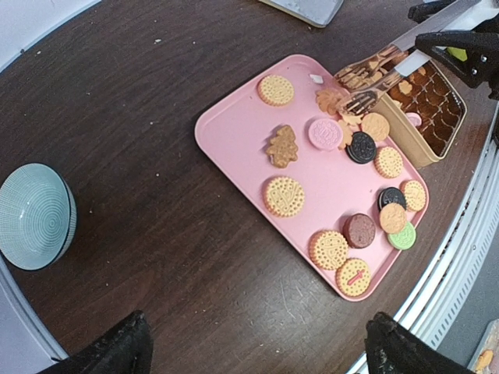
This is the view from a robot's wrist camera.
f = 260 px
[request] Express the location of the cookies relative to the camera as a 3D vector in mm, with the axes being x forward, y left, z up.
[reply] (301, -31, 0)
